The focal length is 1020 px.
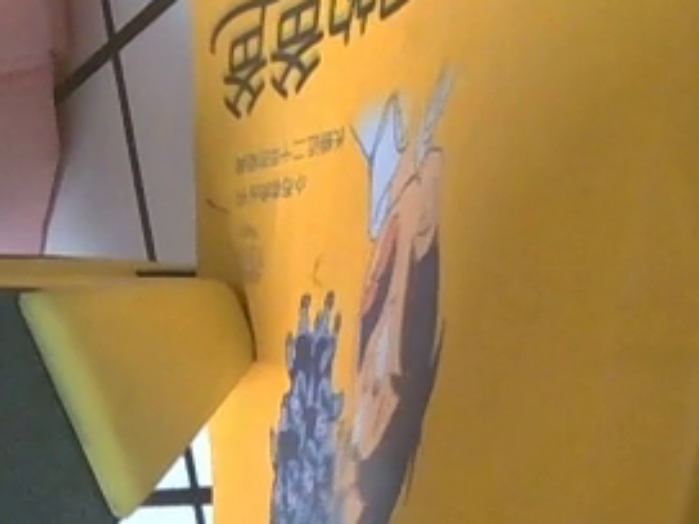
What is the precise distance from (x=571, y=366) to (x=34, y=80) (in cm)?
22.0

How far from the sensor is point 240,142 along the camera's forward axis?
16.0cm

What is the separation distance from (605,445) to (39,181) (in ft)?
0.746

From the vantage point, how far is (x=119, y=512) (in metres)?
0.144

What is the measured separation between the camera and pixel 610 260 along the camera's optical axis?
0.182ft

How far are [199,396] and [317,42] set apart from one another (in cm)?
5.6

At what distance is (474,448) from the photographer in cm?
6.8

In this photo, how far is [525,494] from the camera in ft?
0.199

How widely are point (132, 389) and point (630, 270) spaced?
104 millimetres

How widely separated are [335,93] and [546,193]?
0.067m

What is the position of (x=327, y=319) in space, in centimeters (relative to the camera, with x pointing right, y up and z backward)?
(-0.3, -0.7, -12.6)

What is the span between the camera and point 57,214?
26.3cm

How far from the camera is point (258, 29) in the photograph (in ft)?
0.498

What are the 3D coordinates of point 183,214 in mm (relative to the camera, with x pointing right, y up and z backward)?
(-34, 9, -211)

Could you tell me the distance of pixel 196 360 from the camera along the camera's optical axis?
0.506 feet

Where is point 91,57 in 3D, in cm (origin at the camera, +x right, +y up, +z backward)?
(-5.9, 4.6, -24.0)

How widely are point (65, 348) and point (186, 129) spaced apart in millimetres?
79

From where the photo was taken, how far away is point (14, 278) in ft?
0.499
